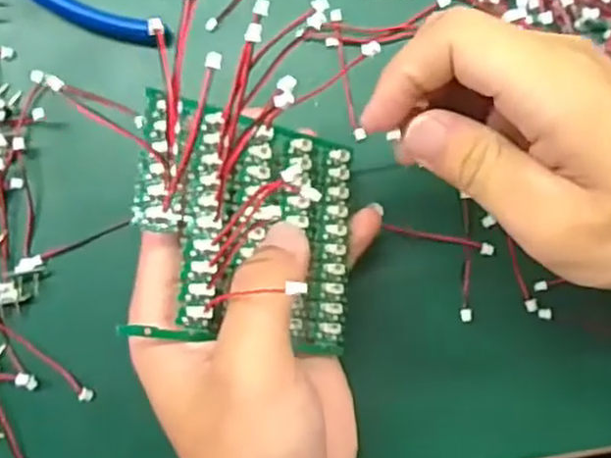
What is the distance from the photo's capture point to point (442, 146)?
22.7 cm

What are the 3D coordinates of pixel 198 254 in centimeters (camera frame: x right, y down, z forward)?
(-3.6, 0.9, 23.8)

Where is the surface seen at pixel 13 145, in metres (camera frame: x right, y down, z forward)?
(-0.123, -0.035, 0.303)

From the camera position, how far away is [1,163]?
30.7 centimetres

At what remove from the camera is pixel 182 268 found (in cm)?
23.6

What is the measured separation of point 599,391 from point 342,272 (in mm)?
130

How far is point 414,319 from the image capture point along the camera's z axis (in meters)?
0.304

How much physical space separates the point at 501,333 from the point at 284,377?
0.406ft

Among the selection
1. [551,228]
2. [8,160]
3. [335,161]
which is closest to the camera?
[551,228]

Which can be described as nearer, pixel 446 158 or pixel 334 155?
pixel 446 158

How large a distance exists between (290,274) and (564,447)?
15.8 centimetres

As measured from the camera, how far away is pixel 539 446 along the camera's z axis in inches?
11.87

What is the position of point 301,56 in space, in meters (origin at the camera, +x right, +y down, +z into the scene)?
(-0.002, -0.075, 0.308)

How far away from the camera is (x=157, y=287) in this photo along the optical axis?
239 millimetres

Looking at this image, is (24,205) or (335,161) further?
(24,205)

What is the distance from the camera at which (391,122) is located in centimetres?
22.9

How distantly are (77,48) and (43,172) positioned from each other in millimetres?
56

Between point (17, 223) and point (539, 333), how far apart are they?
23.2cm

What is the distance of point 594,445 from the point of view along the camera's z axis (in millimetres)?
302

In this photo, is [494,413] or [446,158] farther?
[494,413]

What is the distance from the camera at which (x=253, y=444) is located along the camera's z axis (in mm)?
214

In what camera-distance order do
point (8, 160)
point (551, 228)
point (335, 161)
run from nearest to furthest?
1. point (551, 228)
2. point (335, 161)
3. point (8, 160)

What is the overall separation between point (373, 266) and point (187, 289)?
101 mm
